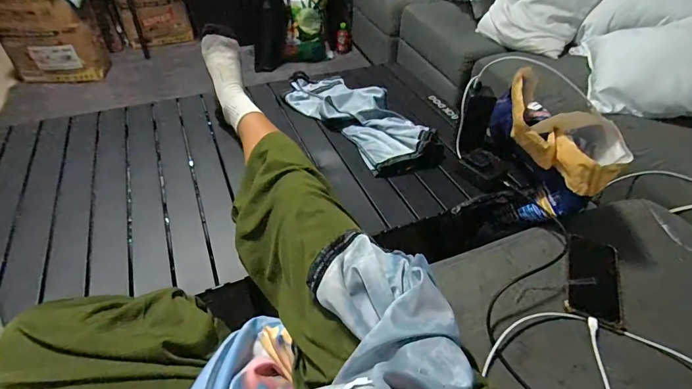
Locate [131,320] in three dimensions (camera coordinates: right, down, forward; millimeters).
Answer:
(-237, 140, 408)

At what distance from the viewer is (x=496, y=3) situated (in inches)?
52.04

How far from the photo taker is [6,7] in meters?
1.551

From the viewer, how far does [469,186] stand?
2.298 ft

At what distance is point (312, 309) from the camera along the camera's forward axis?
45.4cm

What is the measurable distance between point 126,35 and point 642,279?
250.3 cm

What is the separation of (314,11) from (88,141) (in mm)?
1476

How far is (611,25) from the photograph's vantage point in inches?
48.19

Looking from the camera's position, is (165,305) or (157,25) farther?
(157,25)

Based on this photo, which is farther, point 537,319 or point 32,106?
point 32,106

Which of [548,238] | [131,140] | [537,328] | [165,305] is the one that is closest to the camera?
[165,305]

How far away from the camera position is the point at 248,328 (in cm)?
48.3

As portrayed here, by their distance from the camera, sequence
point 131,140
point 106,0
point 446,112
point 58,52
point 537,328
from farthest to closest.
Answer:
point 106,0
point 58,52
point 446,112
point 131,140
point 537,328

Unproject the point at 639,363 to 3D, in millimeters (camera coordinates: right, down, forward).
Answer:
(408, 234, 511)

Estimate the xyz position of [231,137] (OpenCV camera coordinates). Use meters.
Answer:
(-0.252, -0.125, 0.809)

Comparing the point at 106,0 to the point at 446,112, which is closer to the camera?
the point at 446,112

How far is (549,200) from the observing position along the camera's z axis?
0.703 metres

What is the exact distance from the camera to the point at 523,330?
1.777 feet

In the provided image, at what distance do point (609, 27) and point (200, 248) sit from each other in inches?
56.72

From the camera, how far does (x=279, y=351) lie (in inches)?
18.45

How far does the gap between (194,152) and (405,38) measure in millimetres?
1190

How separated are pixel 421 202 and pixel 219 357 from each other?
0.427 m

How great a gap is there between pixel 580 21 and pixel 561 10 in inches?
2.89
